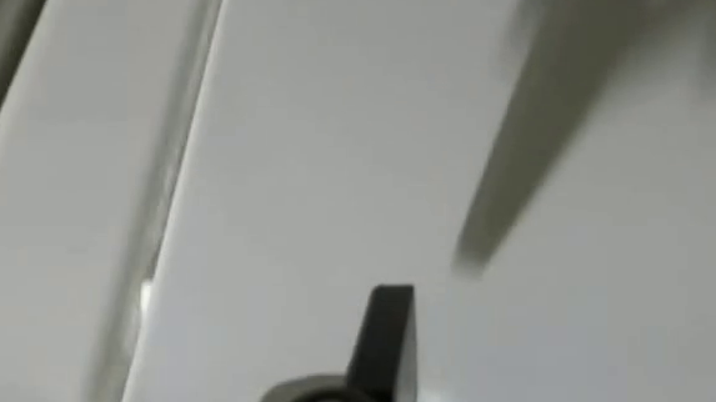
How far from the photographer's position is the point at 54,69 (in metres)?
0.264

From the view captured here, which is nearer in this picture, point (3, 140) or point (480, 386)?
point (480, 386)

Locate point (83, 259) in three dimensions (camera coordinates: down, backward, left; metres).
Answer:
(0.013, -0.223, 0.062)

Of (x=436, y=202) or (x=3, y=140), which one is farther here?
(x=3, y=140)

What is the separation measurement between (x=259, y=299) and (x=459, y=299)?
0.045m

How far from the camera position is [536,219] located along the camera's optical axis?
0.201 m

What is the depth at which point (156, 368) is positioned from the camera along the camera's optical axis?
0.203 metres

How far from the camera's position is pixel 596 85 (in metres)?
0.217

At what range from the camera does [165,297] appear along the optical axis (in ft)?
0.701

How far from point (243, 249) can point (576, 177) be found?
0.257 ft

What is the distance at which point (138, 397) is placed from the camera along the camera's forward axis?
0.200 metres

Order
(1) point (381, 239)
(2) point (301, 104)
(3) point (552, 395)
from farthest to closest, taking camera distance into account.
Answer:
1. (2) point (301, 104)
2. (1) point (381, 239)
3. (3) point (552, 395)

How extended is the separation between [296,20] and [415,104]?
4.8 centimetres

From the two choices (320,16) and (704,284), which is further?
(320,16)

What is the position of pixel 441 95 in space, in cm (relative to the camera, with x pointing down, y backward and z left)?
(-2.6, -22.7, -2.1)

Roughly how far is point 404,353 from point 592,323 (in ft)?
0.214

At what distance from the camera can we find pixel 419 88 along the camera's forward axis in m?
0.231

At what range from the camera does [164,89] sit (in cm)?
25.1

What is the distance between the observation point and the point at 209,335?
0.206m

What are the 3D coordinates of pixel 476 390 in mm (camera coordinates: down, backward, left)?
(38, -183, -24)

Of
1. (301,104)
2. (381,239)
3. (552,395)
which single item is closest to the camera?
(552,395)

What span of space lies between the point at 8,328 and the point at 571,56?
0.145 metres

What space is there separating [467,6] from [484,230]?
7.0 cm
